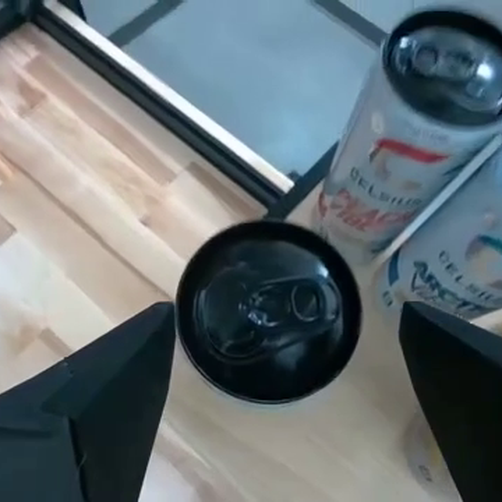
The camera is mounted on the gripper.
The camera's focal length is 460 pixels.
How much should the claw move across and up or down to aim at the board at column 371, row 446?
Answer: 5.7 cm right; 14.6 cm down.
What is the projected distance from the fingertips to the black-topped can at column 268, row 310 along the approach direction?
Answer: Approximately 2.6 cm.
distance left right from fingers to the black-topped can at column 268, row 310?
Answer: 0.7 cm left.
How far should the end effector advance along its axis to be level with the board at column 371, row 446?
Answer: Approximately 11.0 cm.
